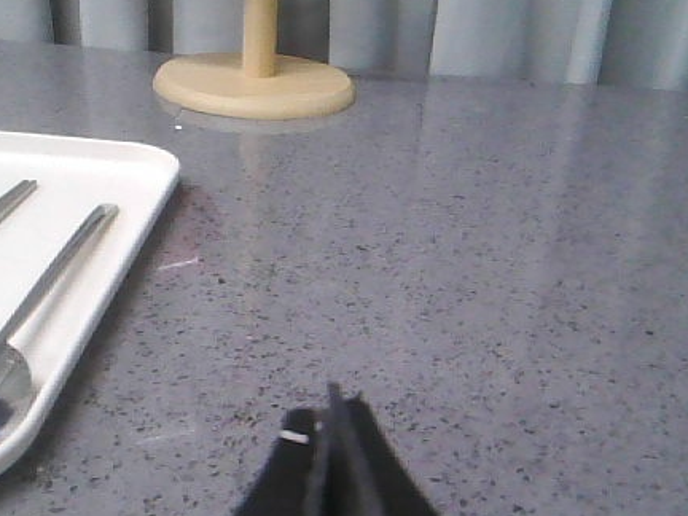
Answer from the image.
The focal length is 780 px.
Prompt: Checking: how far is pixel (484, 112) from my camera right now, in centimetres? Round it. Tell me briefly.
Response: The range from the camera to pixel (484, 112) is 59 cm.

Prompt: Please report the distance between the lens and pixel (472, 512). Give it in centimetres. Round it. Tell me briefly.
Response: Pixel (472, 512) appears at a camera distance of 22 cm.

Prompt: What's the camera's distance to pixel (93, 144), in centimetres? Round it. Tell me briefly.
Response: Along the camera's viewing axis, pixel (93, 144) is 42 cm out.

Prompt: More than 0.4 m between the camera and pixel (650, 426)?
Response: No

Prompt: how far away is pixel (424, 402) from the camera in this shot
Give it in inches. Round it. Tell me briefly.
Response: The distance from the camera to pixel (424, 402) is 10 in.

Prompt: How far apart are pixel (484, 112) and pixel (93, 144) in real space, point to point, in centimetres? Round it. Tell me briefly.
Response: Pixel (93, 144) lies at a distance from pixel (484, 112) of about 30 cm.

